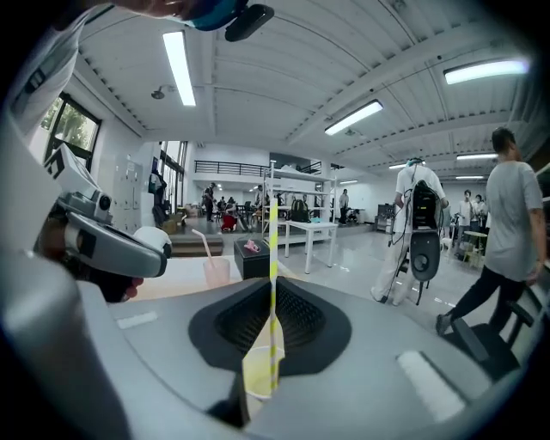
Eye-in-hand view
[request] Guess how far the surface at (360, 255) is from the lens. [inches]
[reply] 98.2 in
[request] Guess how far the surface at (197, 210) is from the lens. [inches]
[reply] 262.1 in
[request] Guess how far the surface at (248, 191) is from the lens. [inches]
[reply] 235.1 in
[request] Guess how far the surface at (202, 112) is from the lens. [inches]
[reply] 80.5 in
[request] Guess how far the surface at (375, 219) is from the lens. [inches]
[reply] 179.9 in
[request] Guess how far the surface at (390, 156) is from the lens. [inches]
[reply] 129.9 in
